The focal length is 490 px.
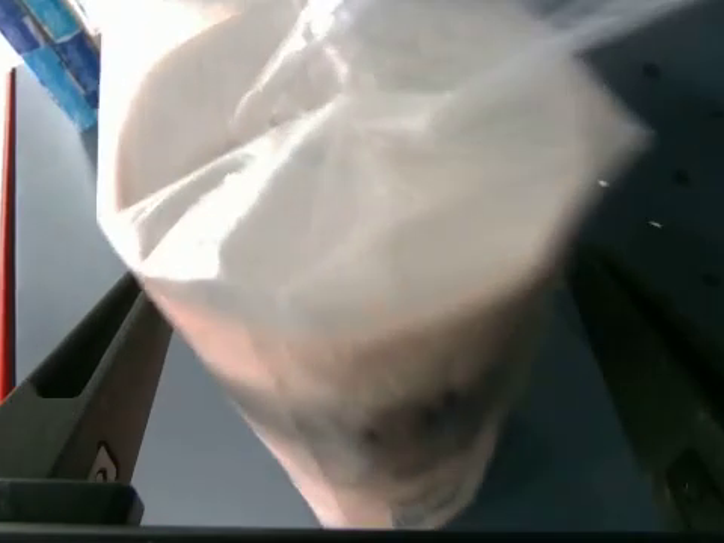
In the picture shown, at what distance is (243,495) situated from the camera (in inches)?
8.72

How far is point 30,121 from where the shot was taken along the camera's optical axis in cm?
42.8

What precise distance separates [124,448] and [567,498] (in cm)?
18.4

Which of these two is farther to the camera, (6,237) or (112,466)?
(6,237)

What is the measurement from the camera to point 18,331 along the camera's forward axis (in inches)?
11.41

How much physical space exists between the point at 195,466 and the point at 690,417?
0.210 meters

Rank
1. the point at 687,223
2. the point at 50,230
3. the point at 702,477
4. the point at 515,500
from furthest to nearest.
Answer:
the point at 50,230 → the point at 515,500 → the point at 687,223 → the point at 702,477

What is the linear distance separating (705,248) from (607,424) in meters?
0.092

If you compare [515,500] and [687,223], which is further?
[515,500]

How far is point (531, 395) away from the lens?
232mm

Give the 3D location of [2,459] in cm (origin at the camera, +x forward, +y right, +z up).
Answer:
(6.5, -4.9, -2.6)

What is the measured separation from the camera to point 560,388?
0.232 m

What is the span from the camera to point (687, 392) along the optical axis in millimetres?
82

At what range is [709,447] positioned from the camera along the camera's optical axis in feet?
0.254

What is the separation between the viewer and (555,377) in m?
0.235

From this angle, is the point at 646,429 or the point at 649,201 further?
the point at 649,201

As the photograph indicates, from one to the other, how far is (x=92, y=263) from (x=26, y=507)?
0.958 feet

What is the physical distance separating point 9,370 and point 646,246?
329 millimetres

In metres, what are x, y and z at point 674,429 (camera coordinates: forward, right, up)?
(0.085, 0.052, -0.026)

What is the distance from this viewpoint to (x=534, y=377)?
0.773 feet

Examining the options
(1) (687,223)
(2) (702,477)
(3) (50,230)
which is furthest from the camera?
(3) (50,230)

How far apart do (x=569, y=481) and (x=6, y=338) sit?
0.316 meters

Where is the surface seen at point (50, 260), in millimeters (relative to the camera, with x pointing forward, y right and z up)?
(322, -208, 8)
